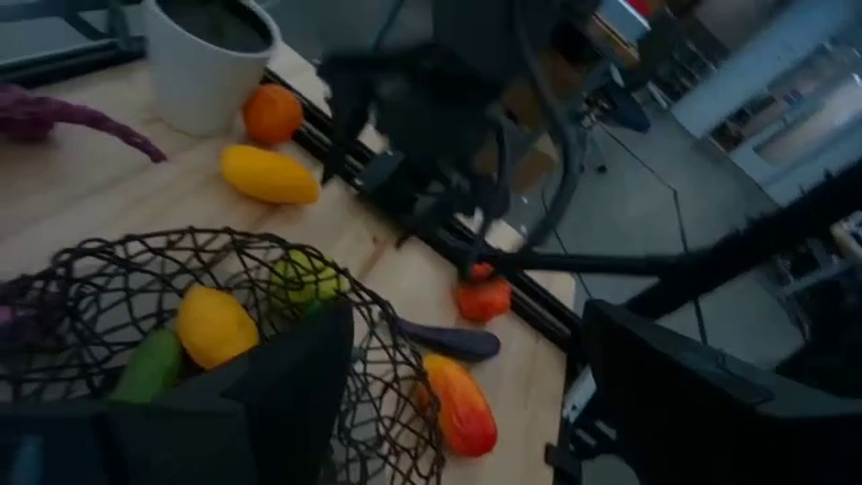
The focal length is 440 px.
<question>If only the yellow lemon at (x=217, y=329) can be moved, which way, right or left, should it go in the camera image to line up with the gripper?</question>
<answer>right</answer>
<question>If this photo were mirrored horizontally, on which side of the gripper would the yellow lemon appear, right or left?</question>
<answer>right</answer>
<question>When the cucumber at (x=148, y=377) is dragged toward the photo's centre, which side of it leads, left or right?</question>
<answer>right</answer>
